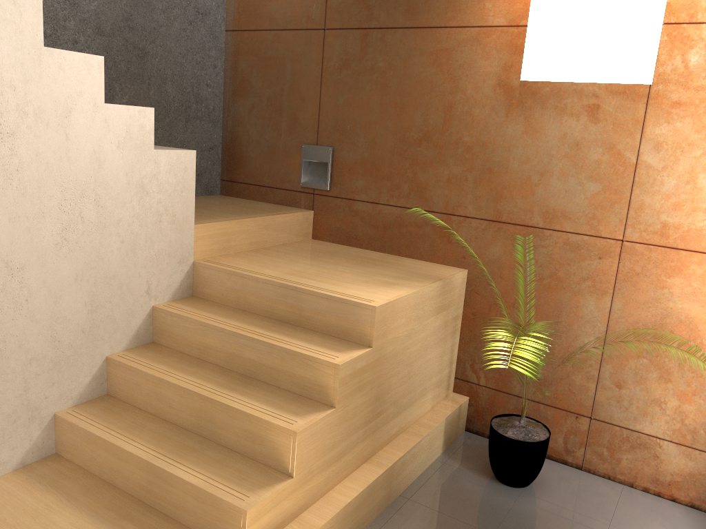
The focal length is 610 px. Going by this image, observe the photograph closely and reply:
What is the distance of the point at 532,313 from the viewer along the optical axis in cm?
296

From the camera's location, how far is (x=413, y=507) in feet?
8.95

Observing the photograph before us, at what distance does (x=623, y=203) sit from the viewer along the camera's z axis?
9.42 feet

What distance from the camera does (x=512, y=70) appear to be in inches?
120

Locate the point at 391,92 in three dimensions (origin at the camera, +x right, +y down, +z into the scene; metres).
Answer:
(0.21, -0.96, 3.43)

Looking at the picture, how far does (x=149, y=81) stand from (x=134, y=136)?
113 cm

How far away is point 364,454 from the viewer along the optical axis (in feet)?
8.71

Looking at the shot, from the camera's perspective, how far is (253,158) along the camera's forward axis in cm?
402

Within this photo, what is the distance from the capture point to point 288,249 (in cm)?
350

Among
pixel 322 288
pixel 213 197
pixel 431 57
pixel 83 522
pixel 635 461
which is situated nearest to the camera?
pixel 83 522

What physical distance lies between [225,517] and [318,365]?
2.09 ft

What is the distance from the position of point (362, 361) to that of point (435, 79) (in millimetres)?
1649

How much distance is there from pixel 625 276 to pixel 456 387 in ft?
3.65

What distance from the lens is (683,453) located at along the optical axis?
2889mm

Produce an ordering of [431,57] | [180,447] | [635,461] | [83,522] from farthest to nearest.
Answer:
[431,57] > [635,461] > [180,447] > [83,522]

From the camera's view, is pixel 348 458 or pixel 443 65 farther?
pixel 443 65

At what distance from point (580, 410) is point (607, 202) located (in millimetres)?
1066

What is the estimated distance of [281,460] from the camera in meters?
2.22

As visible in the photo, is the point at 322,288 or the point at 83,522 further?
the point at 322,288

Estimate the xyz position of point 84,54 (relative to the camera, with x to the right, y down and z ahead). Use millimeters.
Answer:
(-1030, -808, 2345)

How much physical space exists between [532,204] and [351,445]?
151cm

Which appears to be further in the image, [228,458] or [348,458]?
[348,458]

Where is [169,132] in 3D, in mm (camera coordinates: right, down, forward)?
(-1127, -813, 3764)
